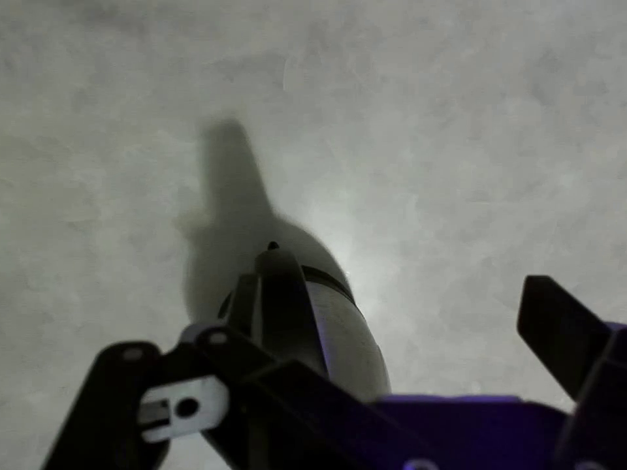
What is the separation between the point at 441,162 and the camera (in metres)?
0.500

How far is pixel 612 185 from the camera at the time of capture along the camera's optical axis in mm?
531

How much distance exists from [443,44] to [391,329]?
307mm

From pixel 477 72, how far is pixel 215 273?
334mm

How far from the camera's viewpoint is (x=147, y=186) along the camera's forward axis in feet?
1.541

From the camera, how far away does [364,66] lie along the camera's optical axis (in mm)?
465

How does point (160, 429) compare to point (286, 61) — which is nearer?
point (160, 429)

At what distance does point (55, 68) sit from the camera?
0.432 meters

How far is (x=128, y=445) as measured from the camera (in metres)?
0.083

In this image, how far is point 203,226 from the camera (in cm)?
48.7

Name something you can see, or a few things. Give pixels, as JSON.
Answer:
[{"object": "kettle", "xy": [346, 340]}]

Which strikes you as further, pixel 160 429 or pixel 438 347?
pixel 438 347

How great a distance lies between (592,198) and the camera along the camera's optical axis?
53.2 cm

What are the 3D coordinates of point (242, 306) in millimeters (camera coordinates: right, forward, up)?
(-20, 132, -20)

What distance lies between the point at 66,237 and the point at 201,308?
0.497 ft

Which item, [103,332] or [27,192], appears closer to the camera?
[27,192]

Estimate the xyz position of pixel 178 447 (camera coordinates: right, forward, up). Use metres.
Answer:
(-0.157, 0.556, -0.248)

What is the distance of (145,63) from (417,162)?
28.1 cm
